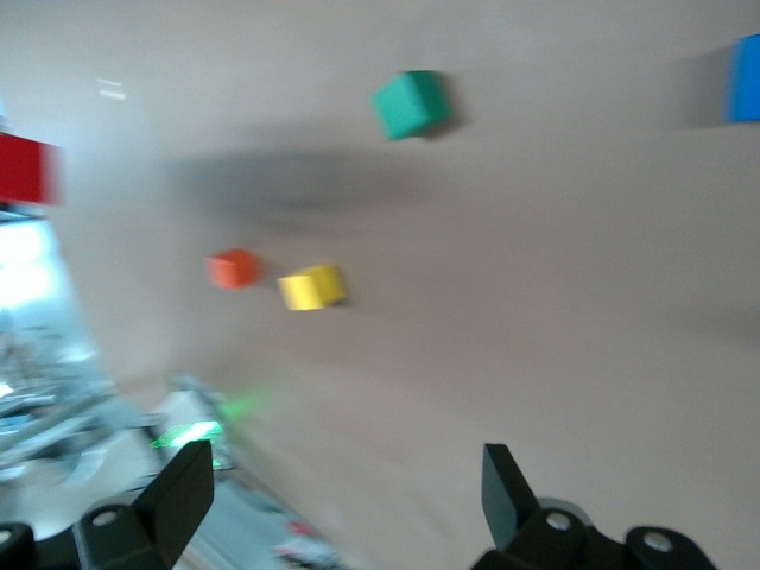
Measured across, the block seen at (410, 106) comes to 2.8 inches.
